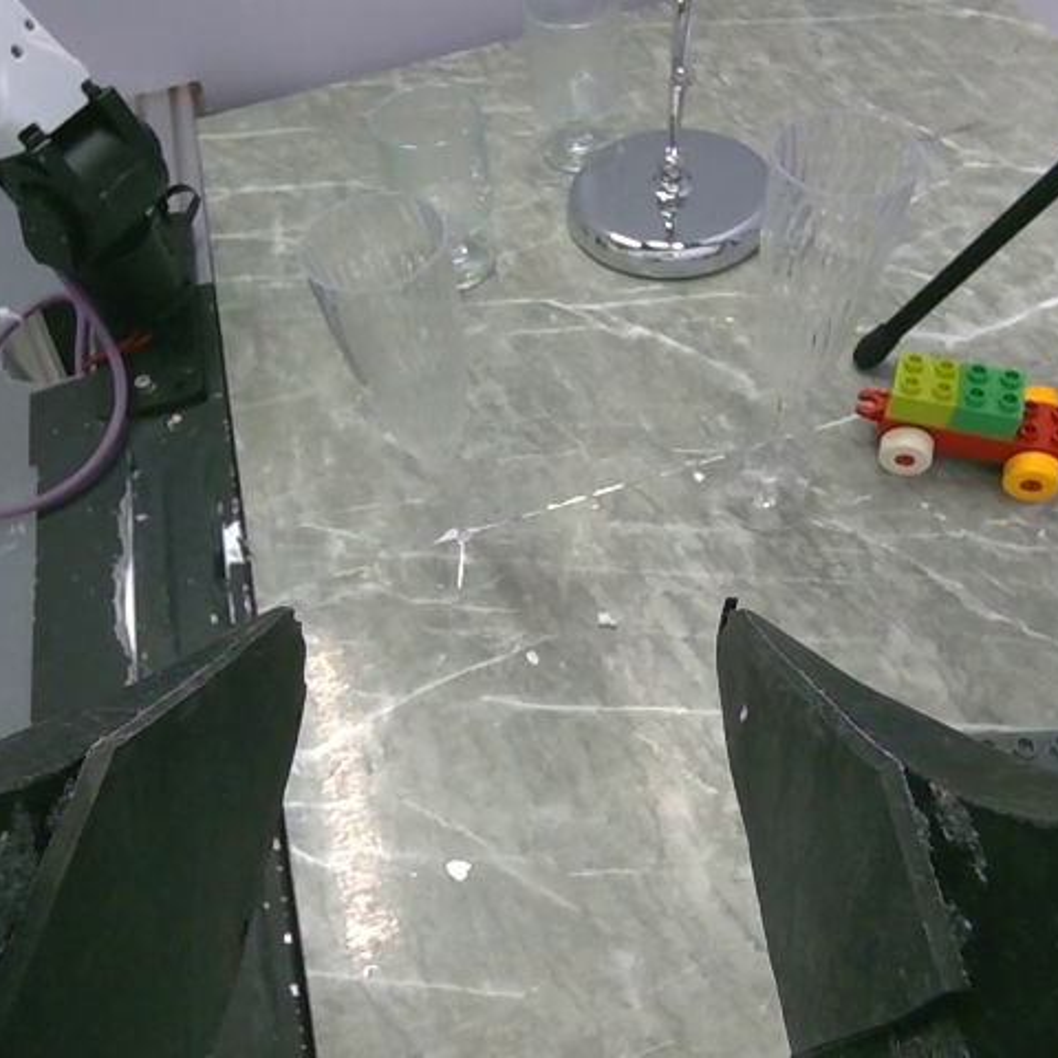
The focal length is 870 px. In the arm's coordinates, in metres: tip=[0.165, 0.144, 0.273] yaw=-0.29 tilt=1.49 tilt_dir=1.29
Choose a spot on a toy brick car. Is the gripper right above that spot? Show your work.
Toy brick car: at (955, 408)
Going straight down, the gripper lands at: (579, 926)
Error right in the picture ≈ 0.201 m
Error up in the picture ≈ 0.235 m
Picture right, in the arm's axes = (cos(yaw), sin(yaw)) = (cos(-0.29), sin(-0.29)) = (0.958, -0.286)
Picture up, in the arm's axes = (-sin(yaw), cos(yaw)) = (0.286, 0.958)
Move = error right × picture right + error up × picture up = 0.201 × (0.958, -0.286) + 0.235 × (0.286, 0.958) = (0.260, 0.168) m
New position = tip + move = (0.165, 0.144) + (0.260, 0.168) = (0.425, 0.312) m
Length of the move = √(0.260² + 0.168²) = 0.310 m
Lined up (within 0.02 m)? 0.310 ≥ 0.02, so no
